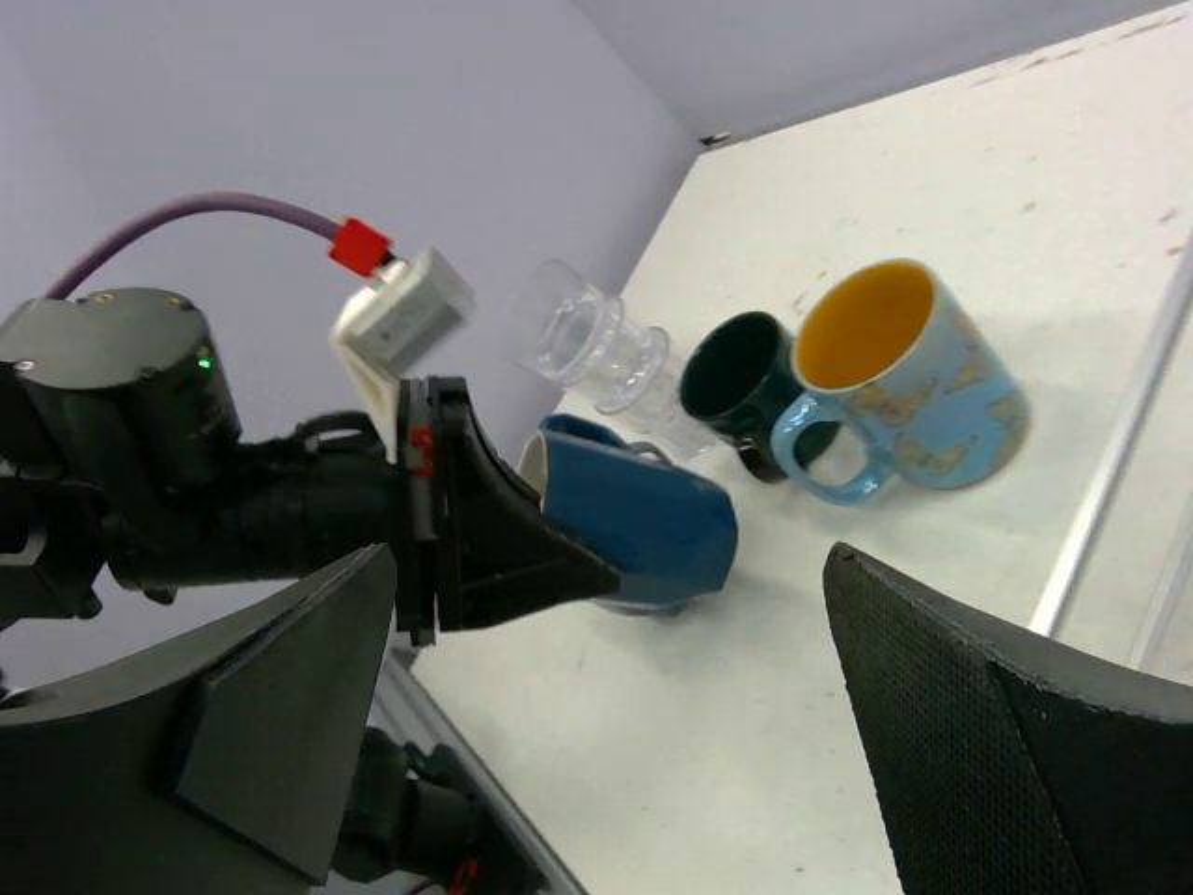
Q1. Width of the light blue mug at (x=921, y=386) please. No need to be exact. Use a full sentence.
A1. For the light blue mug at (x=921, y=386), the width is 12 cm.

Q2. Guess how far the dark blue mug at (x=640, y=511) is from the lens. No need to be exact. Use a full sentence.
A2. The distance between the lens and the dark blue mug at (x=640, y=511) is 35 cm.

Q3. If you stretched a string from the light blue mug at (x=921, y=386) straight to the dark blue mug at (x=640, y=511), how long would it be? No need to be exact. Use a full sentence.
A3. Taking depth into account, the light blue mug at (x=921, y=386) and the dark blue mug at (x=640, y=511) are 15 cm apart.

